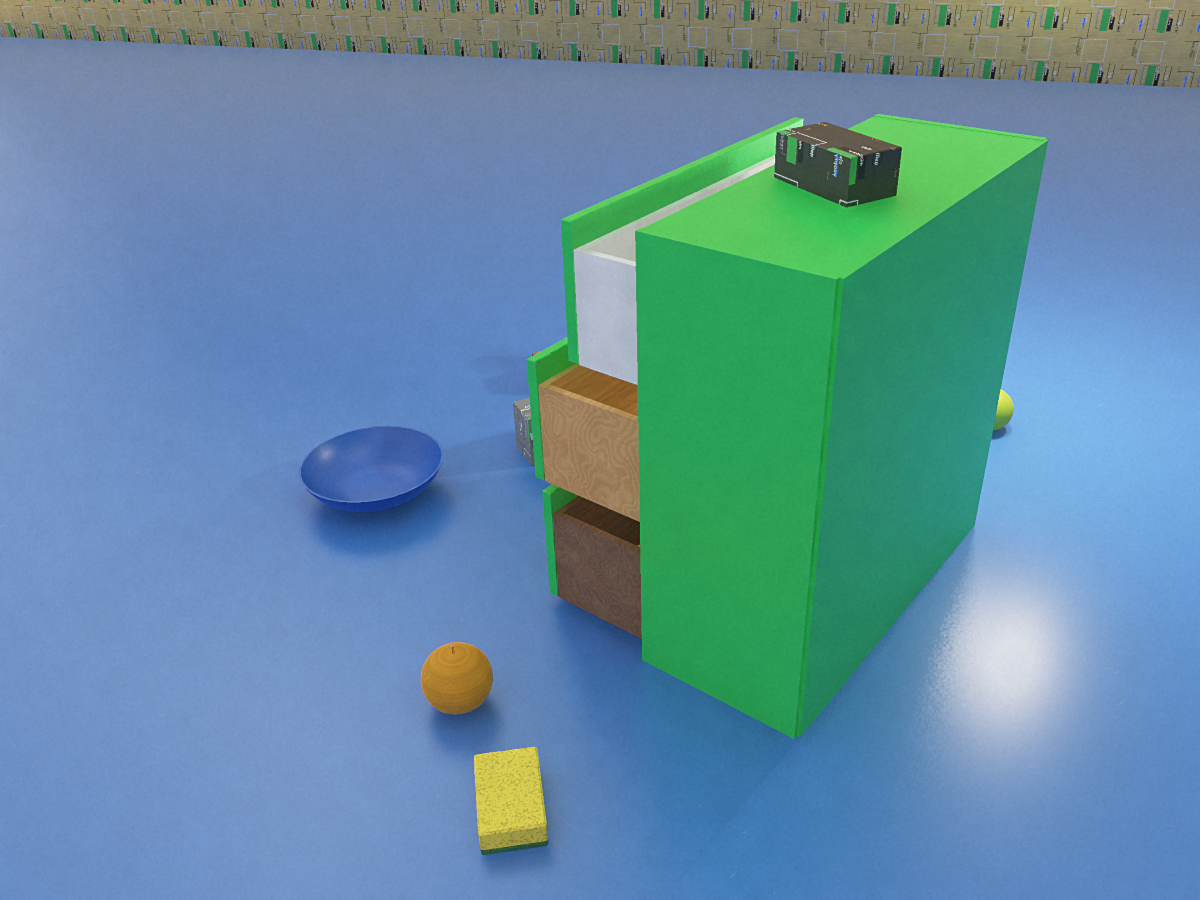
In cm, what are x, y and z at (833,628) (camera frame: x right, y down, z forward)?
(22.7, 17.3, 101.2)

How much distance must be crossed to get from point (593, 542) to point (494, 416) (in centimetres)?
52.0

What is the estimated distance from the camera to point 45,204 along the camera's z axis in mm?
2577

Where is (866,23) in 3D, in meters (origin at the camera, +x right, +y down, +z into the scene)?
(0.870, -1.392, 3.406)

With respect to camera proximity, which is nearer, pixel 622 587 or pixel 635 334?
pixel 635 334

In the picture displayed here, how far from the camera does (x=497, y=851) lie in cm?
93.0

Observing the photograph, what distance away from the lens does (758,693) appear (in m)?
1.038

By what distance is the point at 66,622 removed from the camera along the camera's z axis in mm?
1222

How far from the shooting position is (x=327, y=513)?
4.577ft

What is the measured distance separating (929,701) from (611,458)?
1.349ft

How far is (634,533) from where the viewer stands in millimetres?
1293

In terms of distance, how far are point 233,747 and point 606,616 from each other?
0.411 metres

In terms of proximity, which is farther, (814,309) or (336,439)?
(336,439)

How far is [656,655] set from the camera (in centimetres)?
111.7

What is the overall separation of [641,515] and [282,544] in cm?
54.6

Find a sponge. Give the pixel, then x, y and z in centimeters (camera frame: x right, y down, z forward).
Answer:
(509, 801), at (-8.2, 31.8, 94.4)

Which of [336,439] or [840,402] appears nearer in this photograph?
[840,402]

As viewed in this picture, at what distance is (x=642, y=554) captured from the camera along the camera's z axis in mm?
1059
